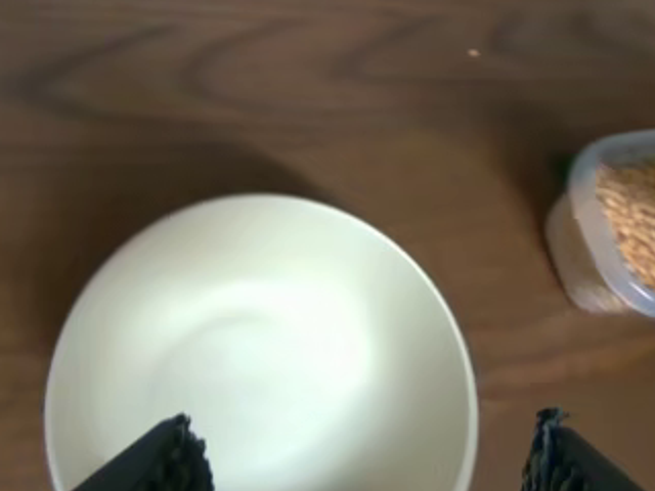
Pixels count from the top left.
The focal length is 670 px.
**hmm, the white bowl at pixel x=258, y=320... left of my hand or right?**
Left

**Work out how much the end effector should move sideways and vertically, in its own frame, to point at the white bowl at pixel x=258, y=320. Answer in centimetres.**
Left: 5.5 centimetres; down: 11.2 centimetres

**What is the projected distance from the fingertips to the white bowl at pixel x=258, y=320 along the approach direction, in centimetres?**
20.2 centimetres

